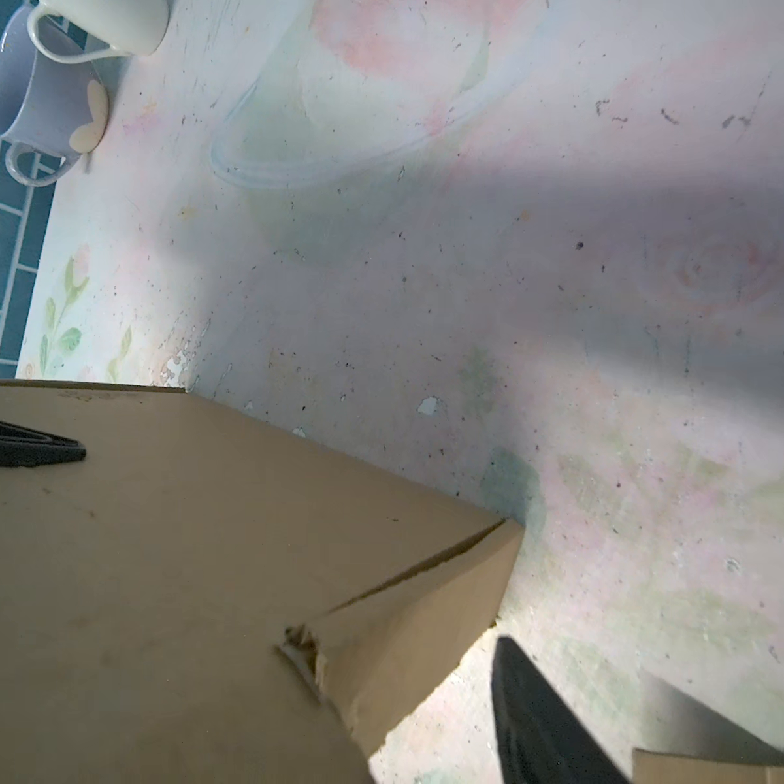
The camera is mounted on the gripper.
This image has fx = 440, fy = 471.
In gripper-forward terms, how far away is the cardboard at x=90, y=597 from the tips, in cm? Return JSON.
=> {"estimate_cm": 0.8}
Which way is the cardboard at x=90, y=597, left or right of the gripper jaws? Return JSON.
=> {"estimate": "left"}
